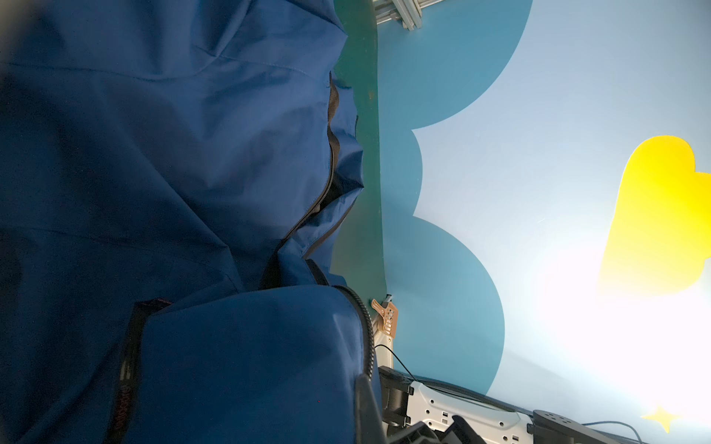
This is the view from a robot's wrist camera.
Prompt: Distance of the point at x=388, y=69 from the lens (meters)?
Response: About 0.599 m from the camera.

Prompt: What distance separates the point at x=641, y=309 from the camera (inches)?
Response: It's about 19.4 in away.

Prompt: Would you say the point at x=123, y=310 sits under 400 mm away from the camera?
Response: Yes.

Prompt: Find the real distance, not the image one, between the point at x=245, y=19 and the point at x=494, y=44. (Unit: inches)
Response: Best guess: 20.2 in.

